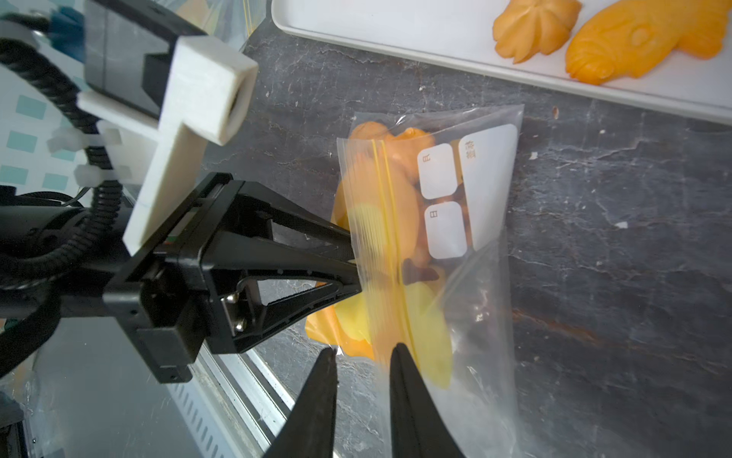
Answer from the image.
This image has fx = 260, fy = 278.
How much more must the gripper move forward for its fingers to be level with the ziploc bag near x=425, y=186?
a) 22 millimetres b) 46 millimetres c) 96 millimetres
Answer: c
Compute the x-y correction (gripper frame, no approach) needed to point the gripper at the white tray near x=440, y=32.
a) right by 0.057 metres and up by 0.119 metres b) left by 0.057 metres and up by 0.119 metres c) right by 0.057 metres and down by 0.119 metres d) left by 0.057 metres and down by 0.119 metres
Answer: a
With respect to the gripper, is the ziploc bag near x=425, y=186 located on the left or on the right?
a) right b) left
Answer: a
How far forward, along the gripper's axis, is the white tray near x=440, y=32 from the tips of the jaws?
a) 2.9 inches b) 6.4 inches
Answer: b
